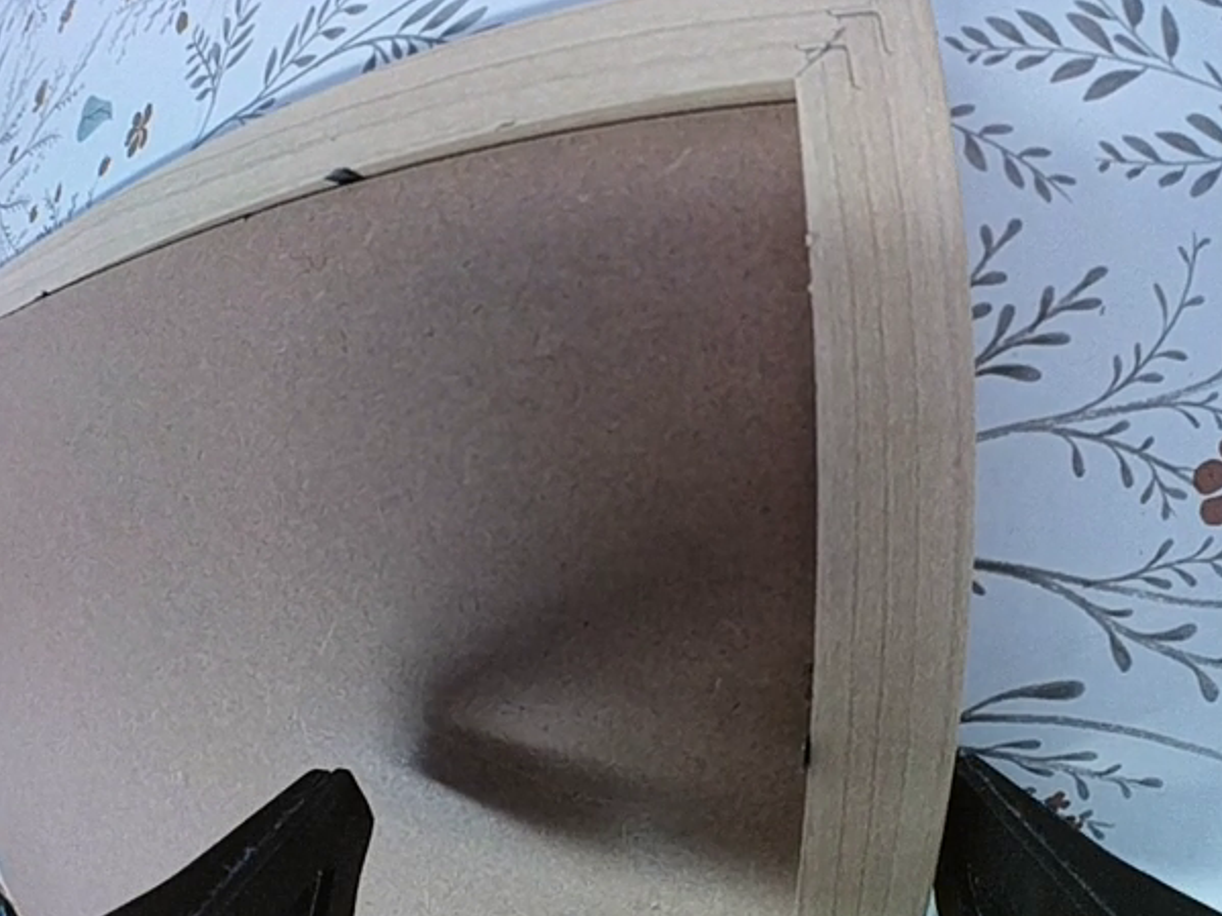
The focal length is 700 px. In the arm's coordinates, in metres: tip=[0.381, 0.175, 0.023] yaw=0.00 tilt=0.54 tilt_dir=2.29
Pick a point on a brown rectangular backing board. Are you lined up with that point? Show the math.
Brown rectangular backing board: pixel (404, 480)
Spot straight below the gripper: (649, 802)
Error right in the image: about -0.039 m
Error up in the image: about 0.049 m
Image right, in the arm's axes = (cos(yaw), sin(yaw)) = (cos(0.00), sin(0.00)) = (1.000, 0.000)
Image up, in the arm's axes = (-sin(yaw), cos(yaw)) = (0.000, 1.000)
Move = error right * image right + error up * image up = -0.039 * (1.000, 0.000) + 0.049 * (0.000, 1.000) = (-0.039, 0.049) m
New position = tip + move = (0.381, 0.175) + (-0.039, 0.049) = (0.342, 0.224) m
Distance to move = sqrt((-0.039)^2 + 0.049^2) = 0.063 m
Lined up (within 0.02 m)? 0.063 >= 0.02, so no
